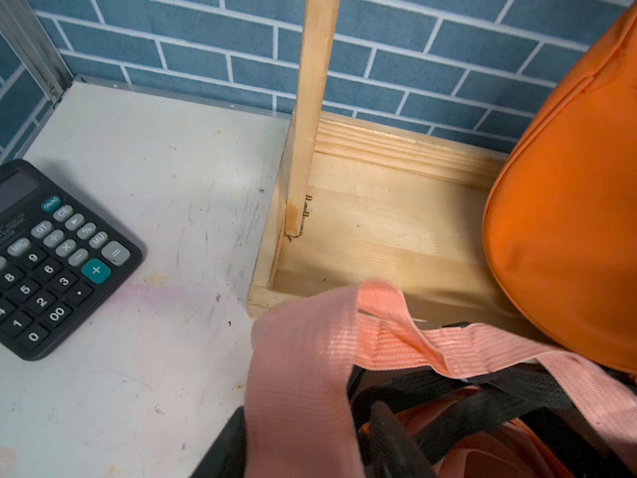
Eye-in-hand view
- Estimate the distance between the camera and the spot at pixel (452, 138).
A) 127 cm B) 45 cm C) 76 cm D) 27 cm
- B
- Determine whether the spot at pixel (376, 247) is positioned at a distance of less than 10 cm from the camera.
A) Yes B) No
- B
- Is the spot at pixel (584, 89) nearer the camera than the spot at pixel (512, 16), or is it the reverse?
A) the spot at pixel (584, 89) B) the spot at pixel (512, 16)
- A
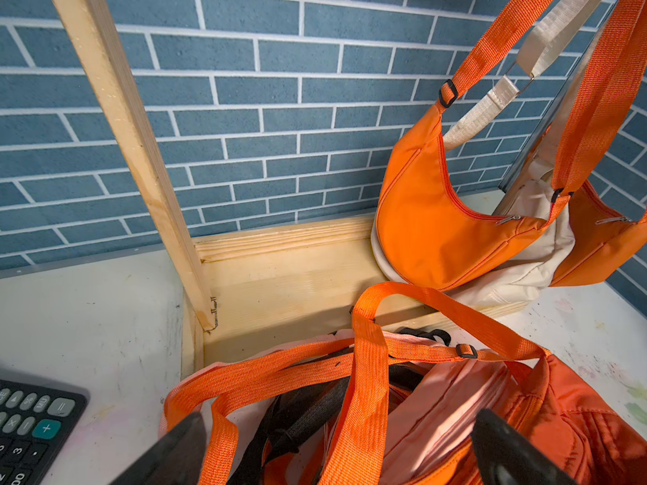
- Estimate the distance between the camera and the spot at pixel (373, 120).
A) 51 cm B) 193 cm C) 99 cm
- A
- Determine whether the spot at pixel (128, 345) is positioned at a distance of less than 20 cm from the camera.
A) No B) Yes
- A
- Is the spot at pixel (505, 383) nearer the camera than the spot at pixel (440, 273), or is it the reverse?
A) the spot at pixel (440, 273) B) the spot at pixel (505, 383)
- B
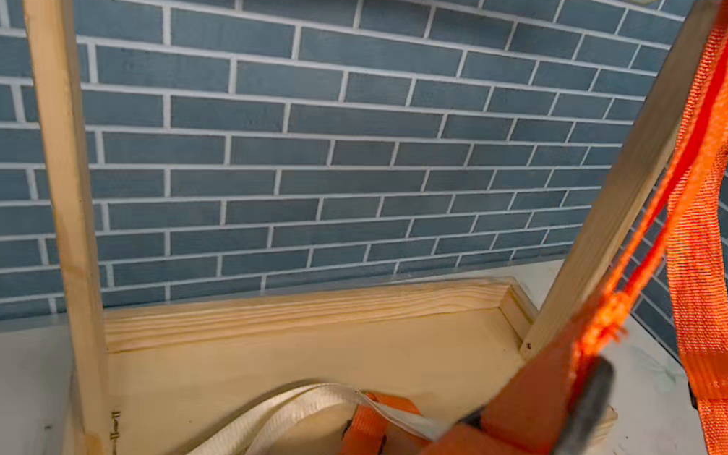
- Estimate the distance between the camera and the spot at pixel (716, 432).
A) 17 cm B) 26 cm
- B
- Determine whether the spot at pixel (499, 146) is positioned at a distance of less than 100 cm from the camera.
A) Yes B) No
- A
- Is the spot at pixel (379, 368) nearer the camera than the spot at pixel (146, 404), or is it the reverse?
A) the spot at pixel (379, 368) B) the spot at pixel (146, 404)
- B
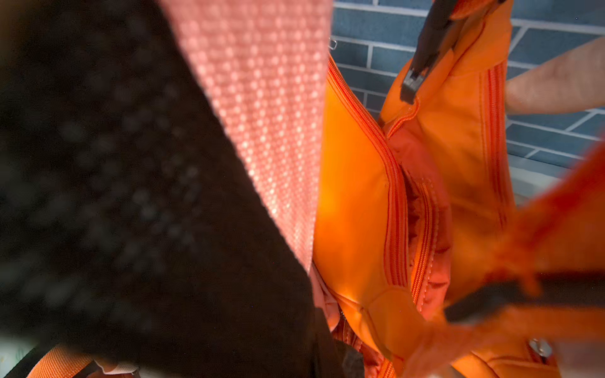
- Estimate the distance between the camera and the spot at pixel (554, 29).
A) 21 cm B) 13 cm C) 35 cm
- A
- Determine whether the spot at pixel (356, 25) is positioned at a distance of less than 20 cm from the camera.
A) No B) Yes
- A
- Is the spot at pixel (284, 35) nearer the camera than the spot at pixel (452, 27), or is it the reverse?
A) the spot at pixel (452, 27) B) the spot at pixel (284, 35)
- B
